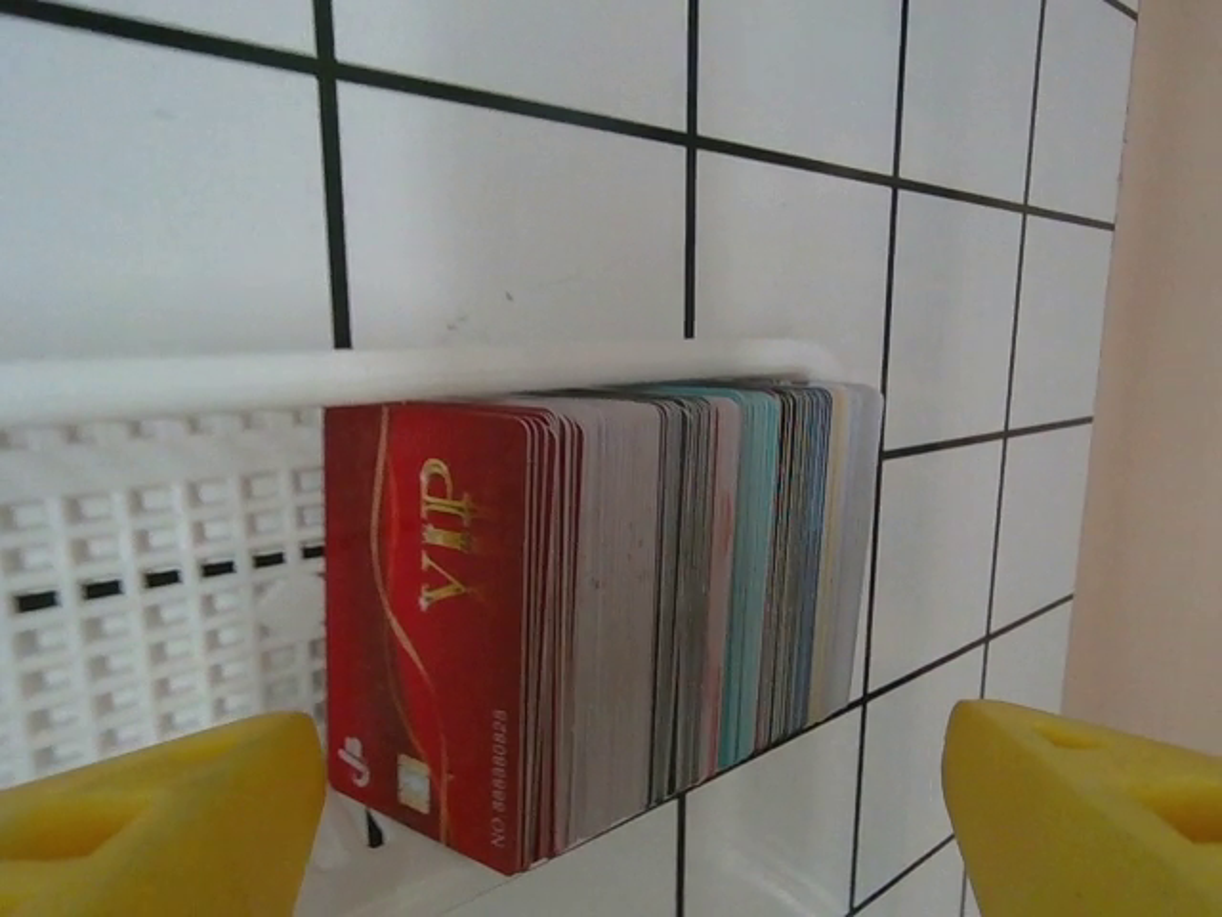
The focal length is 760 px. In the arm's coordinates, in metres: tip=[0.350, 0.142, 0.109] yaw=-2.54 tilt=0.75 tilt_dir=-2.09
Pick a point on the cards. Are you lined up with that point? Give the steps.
Cards: pixel (449, 650)
Going straight down, the gripper lands at: (398, 606)
Offset right in the image ~ 0.006 m
Offset up in the image ~ -0.008 m
Image right, in the arm's axes = (cos(yaw), sin(yaw)) = (cos(-2.54), sin(-2.54)) = (-0.824, -0.566)
Image up, in the arm's axes = (-sin(yaw), cos(yaw)) = (0.566, -0.824)
Move = offset right * image right + offset up * image up = 0.006 * (-0.824, -0.566) + (-0.008) * (0.566, -0.824) = (-0.009, 0.003) m
New position = tip + move = (0.350, 0.142) + (-0.009, 0.003) = (0.341, 0.145) m
Length of the move = sqrt((-0.009)**2 + 0.003**2) = 0.009 m
Lined up (within 0.02 m)? 0.009 < 0.02, so yes
